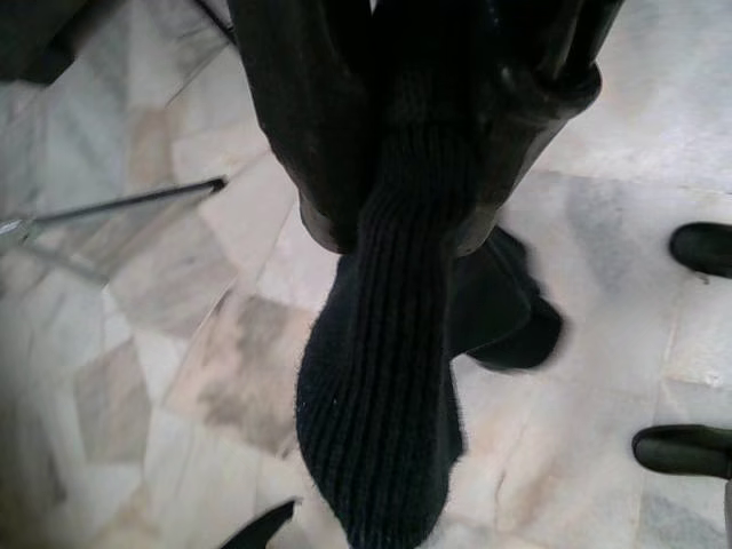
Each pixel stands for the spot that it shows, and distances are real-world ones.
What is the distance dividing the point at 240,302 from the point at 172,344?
200mm

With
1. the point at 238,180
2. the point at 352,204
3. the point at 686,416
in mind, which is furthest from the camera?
the point at 238,180

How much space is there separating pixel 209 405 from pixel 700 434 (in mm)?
849

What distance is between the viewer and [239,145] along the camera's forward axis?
0.910 metres

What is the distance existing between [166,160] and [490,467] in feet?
2.870

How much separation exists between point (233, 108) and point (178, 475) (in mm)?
783

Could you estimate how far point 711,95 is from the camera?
24.90 inches

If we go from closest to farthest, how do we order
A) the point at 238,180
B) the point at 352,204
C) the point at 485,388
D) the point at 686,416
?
the point at 352,204 → the point at 686,416 → the point at 485,388 → the point at 238,180

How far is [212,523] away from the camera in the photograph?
37.77 inches

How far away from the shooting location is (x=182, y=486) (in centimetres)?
98.5

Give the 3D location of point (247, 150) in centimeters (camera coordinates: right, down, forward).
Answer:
(-23.5, -25.8, 90.5)

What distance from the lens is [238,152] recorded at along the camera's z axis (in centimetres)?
91.2

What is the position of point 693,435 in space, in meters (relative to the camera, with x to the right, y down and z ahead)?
(0.441, 0.208, 0.613)

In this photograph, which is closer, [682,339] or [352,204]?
[352,204]

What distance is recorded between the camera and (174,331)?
98.1 cm

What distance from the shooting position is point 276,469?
0.902 meters

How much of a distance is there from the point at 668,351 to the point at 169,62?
3.473ft

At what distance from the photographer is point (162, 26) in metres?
0.961

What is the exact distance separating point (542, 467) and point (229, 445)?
0.603m

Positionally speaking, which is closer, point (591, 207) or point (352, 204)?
point (352, 204)

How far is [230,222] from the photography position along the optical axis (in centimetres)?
92.3

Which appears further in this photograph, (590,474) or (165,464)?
(165,464)

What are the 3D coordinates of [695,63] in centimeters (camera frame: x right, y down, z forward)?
(46.2, -30.5, 63.9)
